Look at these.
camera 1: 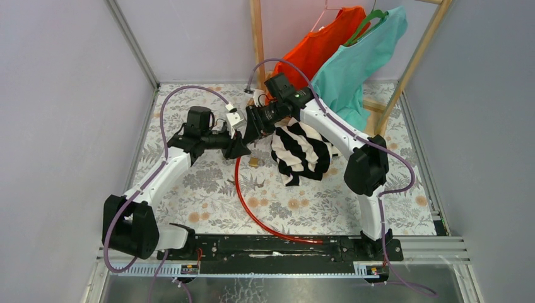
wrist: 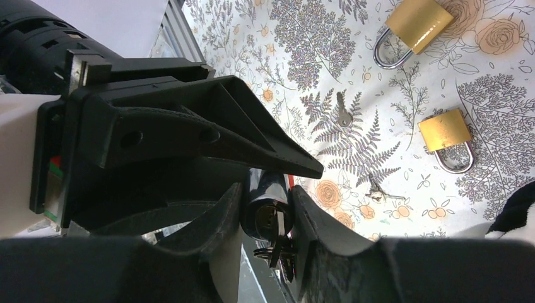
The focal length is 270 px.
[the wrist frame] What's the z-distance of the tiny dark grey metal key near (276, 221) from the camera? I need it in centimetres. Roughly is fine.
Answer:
12 centimeters.
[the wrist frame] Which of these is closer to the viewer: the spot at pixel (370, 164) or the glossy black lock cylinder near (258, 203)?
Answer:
The glossy black lock cylinder near (258, 203).
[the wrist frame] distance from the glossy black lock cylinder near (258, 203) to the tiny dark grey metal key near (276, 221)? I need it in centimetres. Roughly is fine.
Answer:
1 centimeter.
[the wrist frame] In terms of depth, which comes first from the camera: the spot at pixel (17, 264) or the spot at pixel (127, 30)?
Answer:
The spot at pixel (17, 264).
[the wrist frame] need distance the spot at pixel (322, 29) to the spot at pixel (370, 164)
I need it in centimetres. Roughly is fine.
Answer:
18 centimeters.
